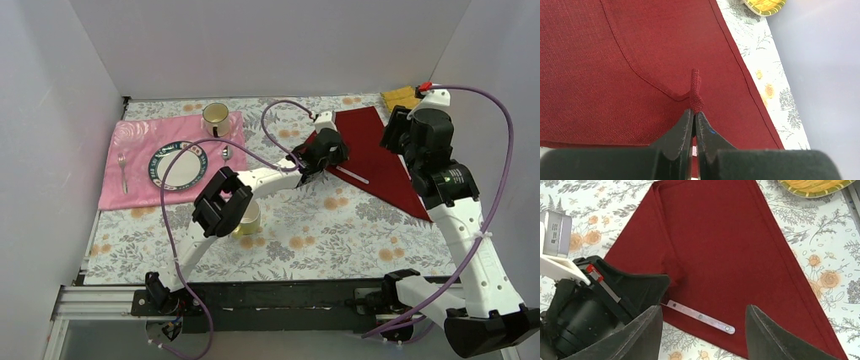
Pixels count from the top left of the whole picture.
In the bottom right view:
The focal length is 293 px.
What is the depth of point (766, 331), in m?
0.106
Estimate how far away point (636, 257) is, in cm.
51.4
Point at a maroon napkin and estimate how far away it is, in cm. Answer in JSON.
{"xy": [719, 228], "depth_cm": 51.7}
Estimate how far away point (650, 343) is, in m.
0.120
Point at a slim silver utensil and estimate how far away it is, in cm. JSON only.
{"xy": [704, 318], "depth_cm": 46.1}
